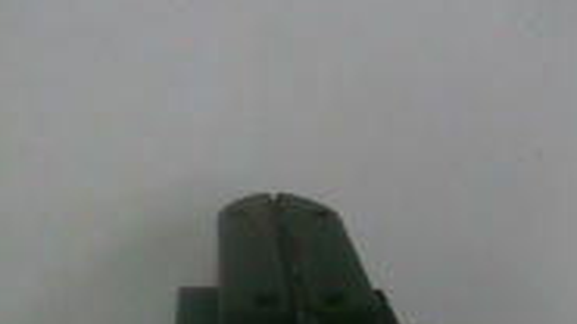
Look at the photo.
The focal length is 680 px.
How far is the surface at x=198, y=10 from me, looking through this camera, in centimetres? The depth is 13.4 cm.
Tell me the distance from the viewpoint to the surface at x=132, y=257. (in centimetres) Roughly 10.8 cm from the viewpoint.
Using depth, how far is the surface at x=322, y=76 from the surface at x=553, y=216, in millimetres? The distance is about 53 mm.
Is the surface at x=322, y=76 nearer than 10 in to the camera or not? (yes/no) Yes.
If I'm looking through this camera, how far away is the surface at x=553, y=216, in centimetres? It's about 14.0 cm away.
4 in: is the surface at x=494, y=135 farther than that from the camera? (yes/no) Yes.
